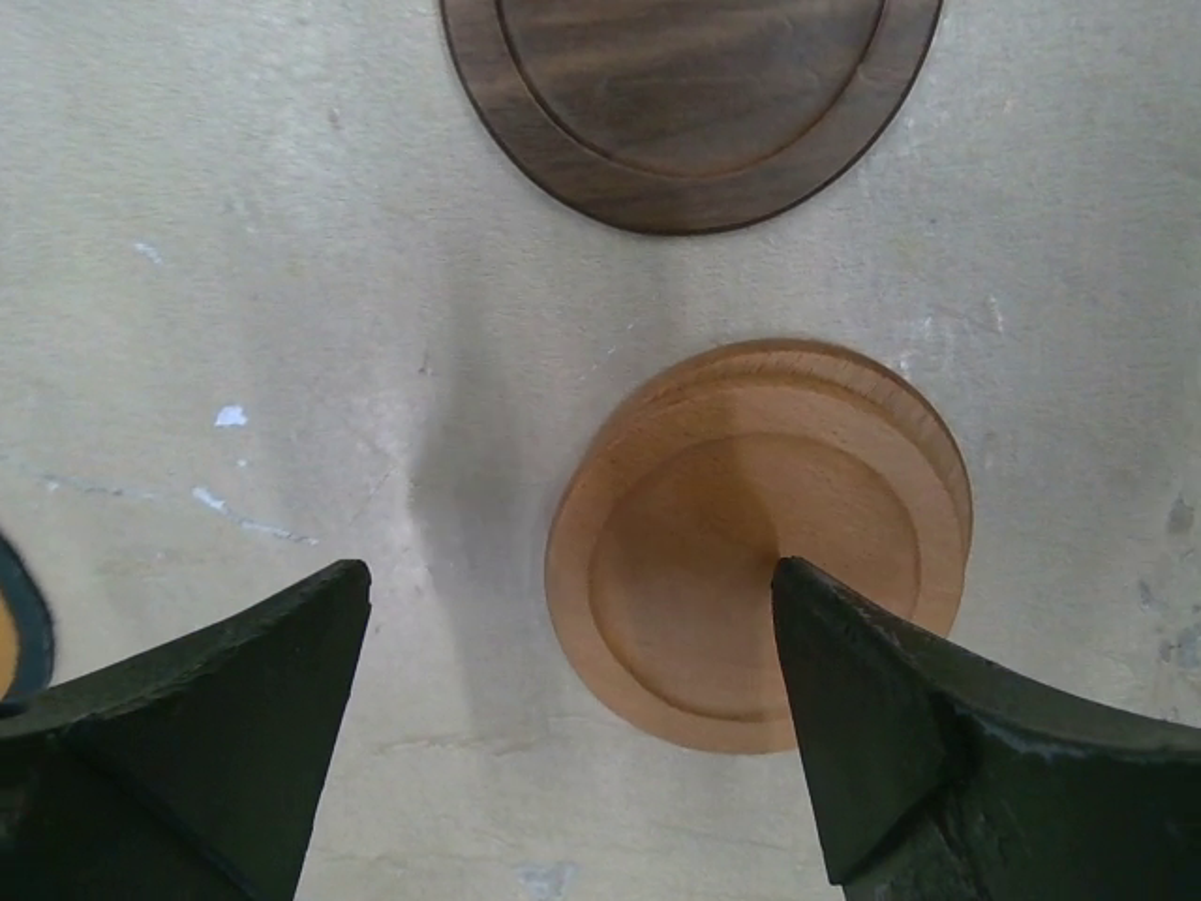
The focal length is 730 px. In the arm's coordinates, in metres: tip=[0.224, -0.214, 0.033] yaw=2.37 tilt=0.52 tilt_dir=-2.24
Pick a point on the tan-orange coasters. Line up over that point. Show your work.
Tan-orange coasters: pixel (760, 545)
Where the gripper would land: (573, 561)
Offset right in the image ≈ 0.040 m
Offset up in the image ≈ 0.004 m
Image right, in the arm's axes = (cos(yaw), sin(yaw)) = (cos(2.37), sin(2.37)) = (-0.717, 0.697)
Image up, in the arm's axes = (-sin(yaw), cos(yaw)) = (-0.697, -0.717)
Move = offset right × image right + offset up × image up = 0.040 × (-0.717, 0.697) + 0.004 × (-0.697, -0.717) = (-0.031, 0.025) m
Target = tip + move = (0.224, -0.214) + (-0.031, 0.025) = (0.193, -0.189) m
Length of the move = √((-0.031)² + 0.025²) = 0.040 m
Lined up before the move (within 0.02 m)? 0.040 ≥ 0.02, so no
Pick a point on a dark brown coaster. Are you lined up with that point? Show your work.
Dark brown coaster: pixel (691, 94)
Where the gripper would land: (573, 561)
Offset right in the image ≈ 0.022 m
Offset up in the image ≈ 0.092 m
Image right, in the arm's axes = (cos(yaw), sin(yaw)) = (cos(2.37), sin(2.37)) = (-0.717, 0.697)
Image up, in the arm's axes = (-sin(yaw), cos(yaw)) = (-0.697, -0.717)
Move = offset right × image right + offset up × image up = 0.022 × (-0.717, 0.697) + 0.092 × (-0.697, -0.717) = (-0.080, -0.051) m
Target = tip + move = (0.224, -0.214) + (-0.080, -0.051) = (0.144, -0.265) m
Length of the move = √((-0.080)² + (-0.051)²) = 0.095 m
Lined up (within 0.02 m)? 0.095 ≥ 0.02, so no
